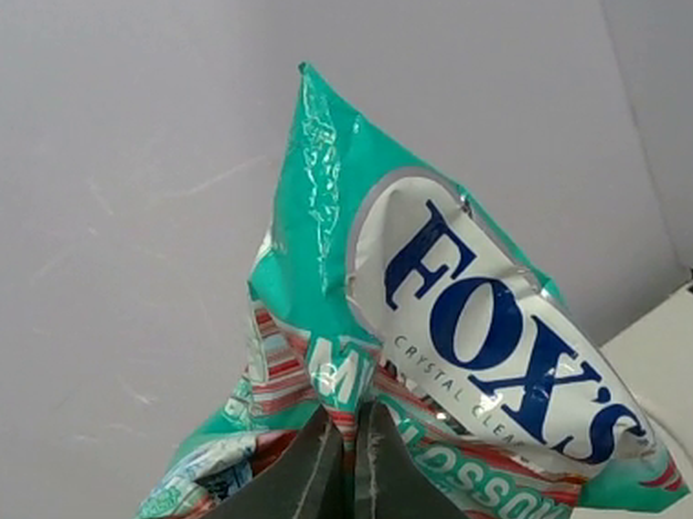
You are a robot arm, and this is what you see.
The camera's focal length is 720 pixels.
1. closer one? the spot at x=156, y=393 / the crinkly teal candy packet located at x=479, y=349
the crinkly teal candy packet located at x=479, y=349
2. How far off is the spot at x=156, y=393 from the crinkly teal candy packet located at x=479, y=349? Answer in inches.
about 19.7 inches
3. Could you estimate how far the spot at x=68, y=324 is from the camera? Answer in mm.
about 556 millimeters
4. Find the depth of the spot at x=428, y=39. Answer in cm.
about 57.2 centimeters
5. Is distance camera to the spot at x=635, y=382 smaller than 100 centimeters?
yes
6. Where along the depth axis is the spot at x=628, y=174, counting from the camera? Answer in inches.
about 26.5 inches
